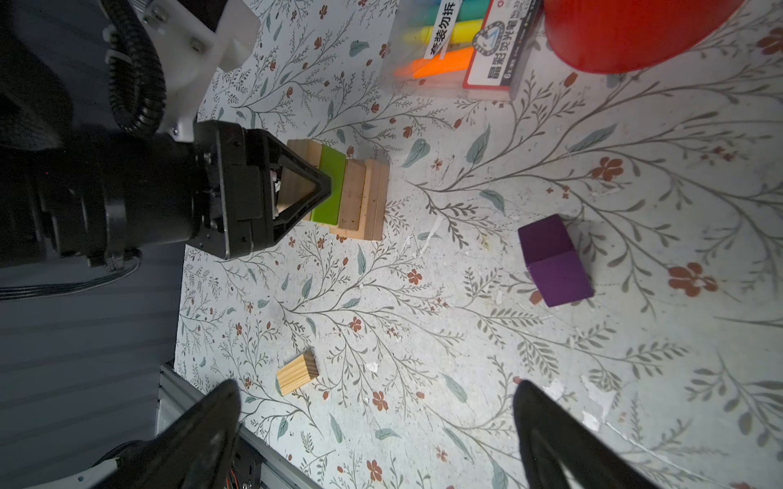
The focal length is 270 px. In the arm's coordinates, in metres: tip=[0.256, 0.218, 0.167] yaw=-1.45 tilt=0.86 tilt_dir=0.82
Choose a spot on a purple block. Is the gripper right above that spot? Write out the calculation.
Purple block: at (553, 260)
Going straight down, the gripper lands at: (492, 330)
Error right in the picture ≈ 0.048 m
Error up in the picture ≈ 0.049 m
Picture right, in the arm's axes = (cos(yaw), sin(yaw)) = (cos(-1.45), sin(-1.45)) = (0.121, -0.993)
Picture up, in the arm's axes = (-sin(yaw), cos(yaw)) = (0.993, 0.121)
Move = error right · picture right + error up · picture up = 0.048 · (0.121, -0.993) + 0.049 · (0.993, 0.121) = (0.054, -0.042) m
New position = tip + move = (0.256, 0.218) + (0.054, -0.042) = (0.310, 0.176) m
Distance to move = √(0.054² + (-0.042)²) = 0.068 m
Lined up (within 0.02 m)? 0.068 ≥ 0.02, so no
